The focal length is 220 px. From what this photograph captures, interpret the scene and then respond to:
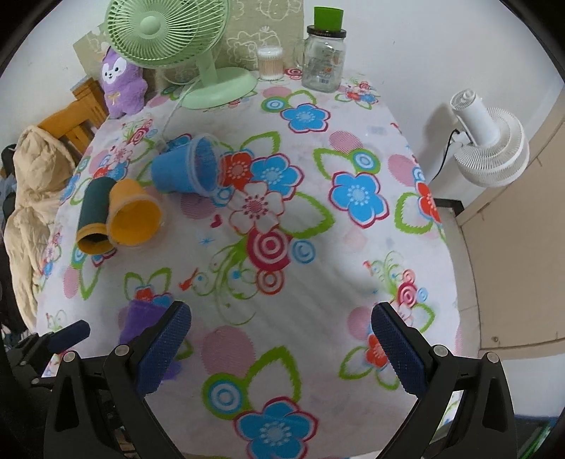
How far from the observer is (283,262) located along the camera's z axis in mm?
232

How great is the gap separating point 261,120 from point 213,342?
1.099 feet

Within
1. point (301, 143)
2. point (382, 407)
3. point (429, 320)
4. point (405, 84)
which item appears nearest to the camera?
point (382, 407)

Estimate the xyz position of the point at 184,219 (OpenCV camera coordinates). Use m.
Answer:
(-0.123, -0.028, 0.256)

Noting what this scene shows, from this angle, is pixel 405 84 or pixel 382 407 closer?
pixel 382 407

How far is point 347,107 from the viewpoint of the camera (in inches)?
13.38

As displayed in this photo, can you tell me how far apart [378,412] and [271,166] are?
0.333 meters

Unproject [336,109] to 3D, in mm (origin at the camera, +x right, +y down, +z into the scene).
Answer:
(101, -241, 336)

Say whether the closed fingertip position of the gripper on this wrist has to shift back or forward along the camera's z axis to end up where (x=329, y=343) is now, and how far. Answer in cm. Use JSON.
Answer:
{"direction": "forward", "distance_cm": 7.0}

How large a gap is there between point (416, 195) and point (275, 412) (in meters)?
0.324

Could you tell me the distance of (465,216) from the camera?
946 millimetres

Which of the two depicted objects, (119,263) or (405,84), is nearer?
(119,263)

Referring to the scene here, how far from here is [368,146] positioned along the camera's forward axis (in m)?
0.298

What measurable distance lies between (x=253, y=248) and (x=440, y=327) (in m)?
0.246

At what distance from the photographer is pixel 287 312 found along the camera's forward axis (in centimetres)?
21.3

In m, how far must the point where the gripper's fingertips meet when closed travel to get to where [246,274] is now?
0.106

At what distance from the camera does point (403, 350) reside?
0.072 m

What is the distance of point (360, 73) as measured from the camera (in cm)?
41.1

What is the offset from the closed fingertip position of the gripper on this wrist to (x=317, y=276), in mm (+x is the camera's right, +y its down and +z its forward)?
(38, 0, 96)

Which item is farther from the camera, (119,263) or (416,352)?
(119,263)

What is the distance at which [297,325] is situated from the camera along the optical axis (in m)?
0.207

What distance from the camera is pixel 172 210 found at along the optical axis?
0.262m

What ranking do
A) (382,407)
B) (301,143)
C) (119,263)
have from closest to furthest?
(382,407) → (119,263) → (301,143)

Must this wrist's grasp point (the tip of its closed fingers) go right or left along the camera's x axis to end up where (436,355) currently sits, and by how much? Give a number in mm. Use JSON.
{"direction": "right", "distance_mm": 59}

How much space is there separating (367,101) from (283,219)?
33.0 centimetres

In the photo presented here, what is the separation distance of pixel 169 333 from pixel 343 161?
0.289 metres

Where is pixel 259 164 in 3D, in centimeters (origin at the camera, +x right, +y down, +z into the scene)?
(-3.0, -10.6, 28.6)
